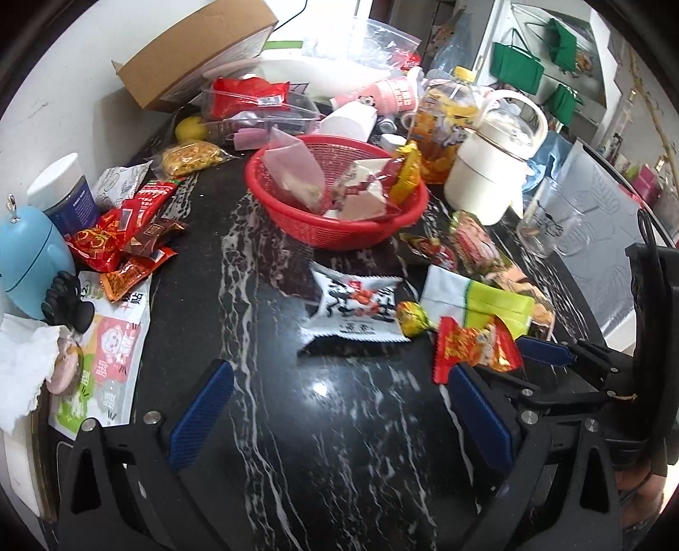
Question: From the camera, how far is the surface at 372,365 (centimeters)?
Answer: From where the picture was taken, the surface at 372,365 is about 18.4 centimeters away.

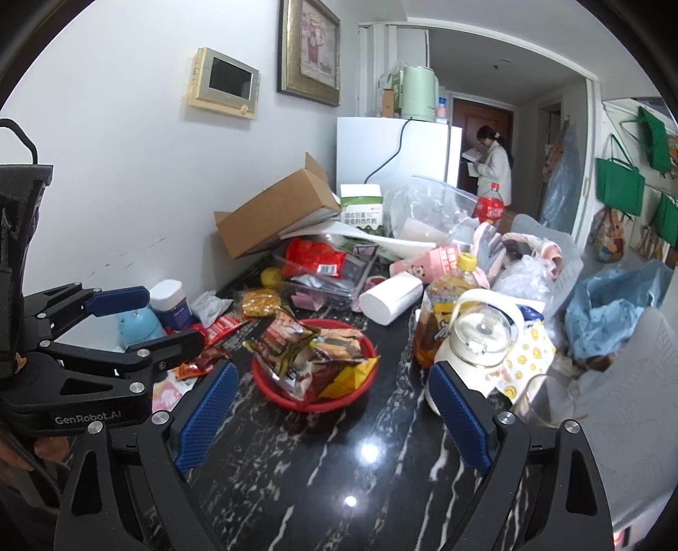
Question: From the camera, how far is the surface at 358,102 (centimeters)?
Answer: From where the picture was taken, the surface at 358,102 is about 131.1 centimeters away.

